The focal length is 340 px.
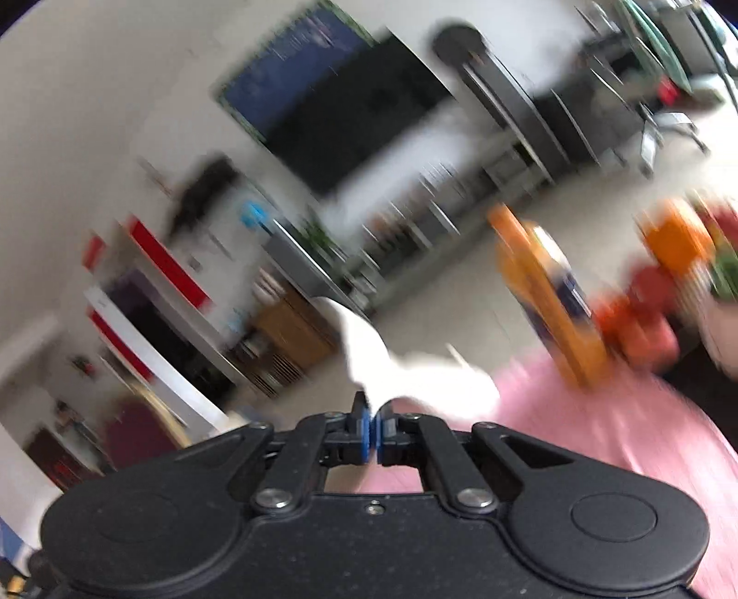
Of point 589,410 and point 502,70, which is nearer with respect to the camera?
point 589,410

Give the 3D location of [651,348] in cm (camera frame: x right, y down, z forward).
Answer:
(35.7, 3.8, 34.0)

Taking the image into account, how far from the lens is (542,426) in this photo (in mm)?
458

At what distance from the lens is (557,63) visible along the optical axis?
1.652 m

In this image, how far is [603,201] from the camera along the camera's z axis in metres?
1.441

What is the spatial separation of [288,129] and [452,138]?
1.111 metres

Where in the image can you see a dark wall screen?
[342, 106]

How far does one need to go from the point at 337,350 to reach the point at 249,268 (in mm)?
931

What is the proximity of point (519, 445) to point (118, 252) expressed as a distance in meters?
3.515

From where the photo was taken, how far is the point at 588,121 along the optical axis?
1.515 metres

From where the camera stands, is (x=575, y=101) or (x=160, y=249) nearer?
(x=575, y=101)

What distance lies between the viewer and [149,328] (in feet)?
10.866

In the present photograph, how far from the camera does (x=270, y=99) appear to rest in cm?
194.7

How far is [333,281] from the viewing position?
7.722 ft

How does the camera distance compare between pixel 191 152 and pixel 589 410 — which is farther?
pixel 191 152

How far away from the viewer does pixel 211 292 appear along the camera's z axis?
2.630 metres

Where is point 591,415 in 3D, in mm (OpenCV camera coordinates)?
(304, 138, 403)

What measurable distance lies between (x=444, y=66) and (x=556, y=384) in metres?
2.212
